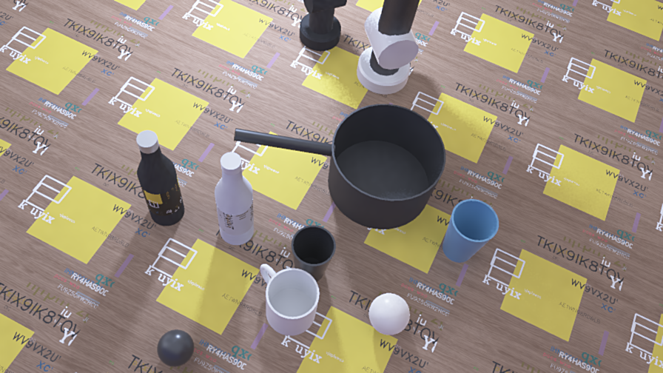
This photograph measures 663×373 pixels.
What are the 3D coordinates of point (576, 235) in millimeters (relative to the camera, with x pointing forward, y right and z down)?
(1197, 456, 92)

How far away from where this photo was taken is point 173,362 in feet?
3.21

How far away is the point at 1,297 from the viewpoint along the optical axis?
3.429ft

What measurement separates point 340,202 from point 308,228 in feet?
0.43

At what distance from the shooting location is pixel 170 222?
1.12 meters

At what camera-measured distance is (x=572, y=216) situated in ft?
3.99

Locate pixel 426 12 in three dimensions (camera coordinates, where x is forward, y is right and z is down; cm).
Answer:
(144.9, 21.4, -39.2)

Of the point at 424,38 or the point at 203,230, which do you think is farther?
the point at 424,38

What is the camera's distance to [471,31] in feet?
4.70

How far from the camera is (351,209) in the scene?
113.9 centimetres

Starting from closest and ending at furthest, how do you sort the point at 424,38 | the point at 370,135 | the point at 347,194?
the point at 347,194, the point at 370,135, the point at 424,38

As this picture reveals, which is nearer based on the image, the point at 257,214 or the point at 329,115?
the point at 257,214

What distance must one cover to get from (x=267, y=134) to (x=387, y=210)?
241 millimetres

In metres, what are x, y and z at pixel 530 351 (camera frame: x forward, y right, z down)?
(1.079, 0.334, 0.277)

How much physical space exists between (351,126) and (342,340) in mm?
385

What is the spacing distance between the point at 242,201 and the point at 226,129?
0.28 m

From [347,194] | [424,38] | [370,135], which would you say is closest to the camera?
[347,194]

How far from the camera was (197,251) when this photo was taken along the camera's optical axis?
3.658 feet

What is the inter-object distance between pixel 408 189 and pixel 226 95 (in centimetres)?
40.8

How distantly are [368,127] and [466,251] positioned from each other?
300mm

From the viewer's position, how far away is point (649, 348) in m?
1.10

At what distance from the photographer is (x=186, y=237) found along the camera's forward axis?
3.693 feet
